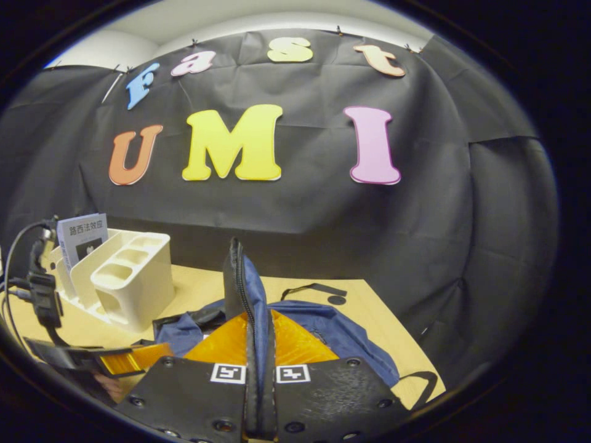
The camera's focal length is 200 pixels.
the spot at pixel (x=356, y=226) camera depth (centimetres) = 65
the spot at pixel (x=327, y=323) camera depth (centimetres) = 38
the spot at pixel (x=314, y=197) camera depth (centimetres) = 64
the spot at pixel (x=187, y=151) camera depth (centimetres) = 65
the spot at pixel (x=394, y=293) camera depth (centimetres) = 67
